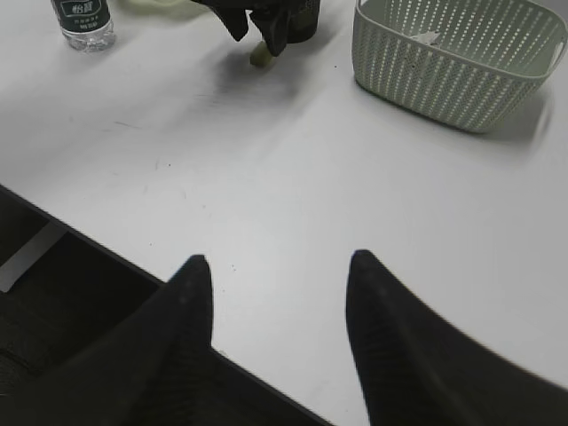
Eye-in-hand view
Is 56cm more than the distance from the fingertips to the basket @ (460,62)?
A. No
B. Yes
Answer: B
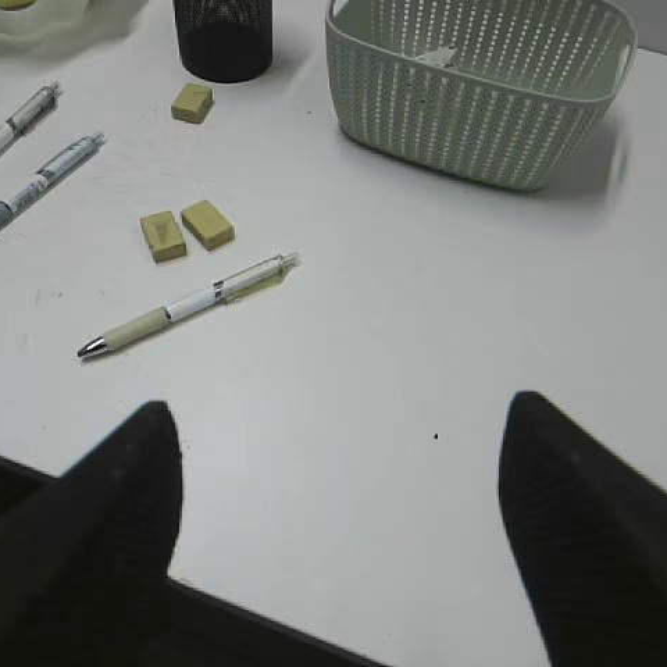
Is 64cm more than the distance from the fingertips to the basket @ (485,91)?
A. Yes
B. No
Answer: A
